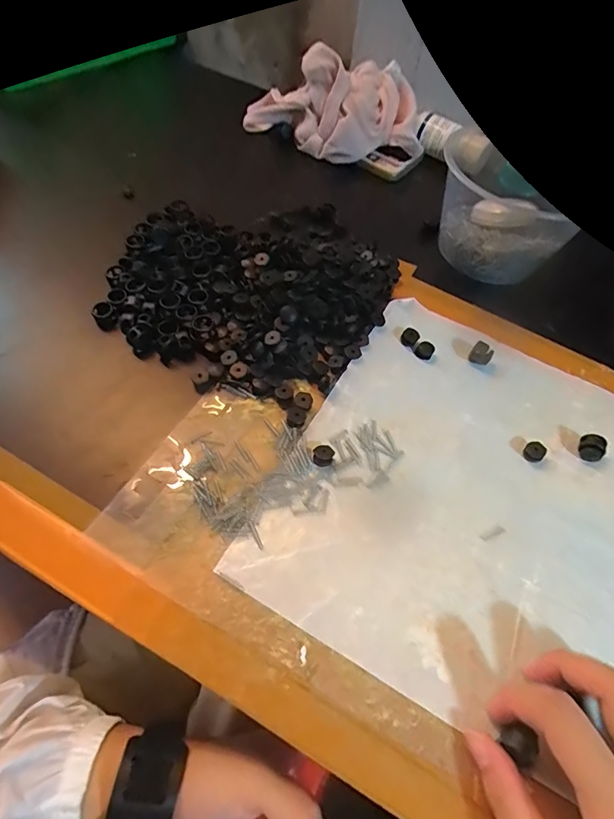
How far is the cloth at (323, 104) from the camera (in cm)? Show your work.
Opposite edges: (249, 105), (422, 152)
Real size ≈ 20.1 cm
Size in pixels = √((422 − 249)² + (152 − 105)²) = 179 px
Focal length ≈ 430 px
Depth = focal length × real size ÷ size in pixels = 430 × 20.1 ÷ 179 = 48.3 cm
